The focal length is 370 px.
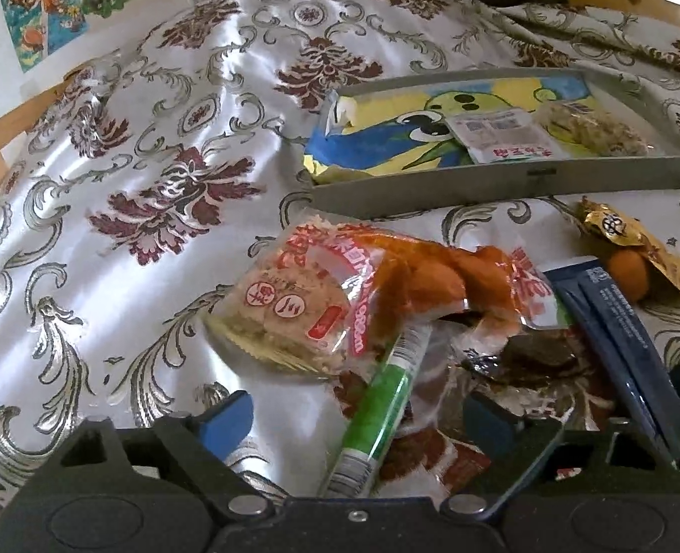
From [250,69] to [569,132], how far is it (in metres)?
0.410

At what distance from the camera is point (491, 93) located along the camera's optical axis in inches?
15.51

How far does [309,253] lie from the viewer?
197 mm

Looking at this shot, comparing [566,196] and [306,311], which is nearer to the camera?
[306,311]

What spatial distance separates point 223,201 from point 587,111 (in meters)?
0.341

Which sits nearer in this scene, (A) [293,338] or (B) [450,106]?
(A) [293,338]

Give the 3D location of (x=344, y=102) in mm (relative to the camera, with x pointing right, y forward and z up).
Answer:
(3, 421, 212)

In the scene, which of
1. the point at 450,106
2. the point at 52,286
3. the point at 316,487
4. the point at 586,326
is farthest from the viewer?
the point at 450,106

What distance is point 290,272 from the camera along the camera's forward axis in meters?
0.191

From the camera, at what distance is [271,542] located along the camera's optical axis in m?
0.047

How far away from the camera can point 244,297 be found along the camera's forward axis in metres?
0.186

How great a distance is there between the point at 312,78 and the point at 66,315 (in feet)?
1.425

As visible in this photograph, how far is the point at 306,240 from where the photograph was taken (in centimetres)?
21.0

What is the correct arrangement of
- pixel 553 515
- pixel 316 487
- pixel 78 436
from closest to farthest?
pixel 553 515, pixel 78 436, pixel 316 487

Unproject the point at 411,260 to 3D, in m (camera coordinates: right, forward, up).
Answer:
(0.036, 0.184, 0.008)

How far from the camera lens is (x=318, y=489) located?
0.127 meters

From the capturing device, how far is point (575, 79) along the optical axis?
0.373 m

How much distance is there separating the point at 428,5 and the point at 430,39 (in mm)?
108

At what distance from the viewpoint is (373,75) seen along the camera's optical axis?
476 mm

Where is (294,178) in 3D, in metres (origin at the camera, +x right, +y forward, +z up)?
(-0.041, 0.326, 0.088)

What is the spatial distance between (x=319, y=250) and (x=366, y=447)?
98 millimetres

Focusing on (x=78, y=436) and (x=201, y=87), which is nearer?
(x=78, y=436)

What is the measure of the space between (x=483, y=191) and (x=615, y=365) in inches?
5.88
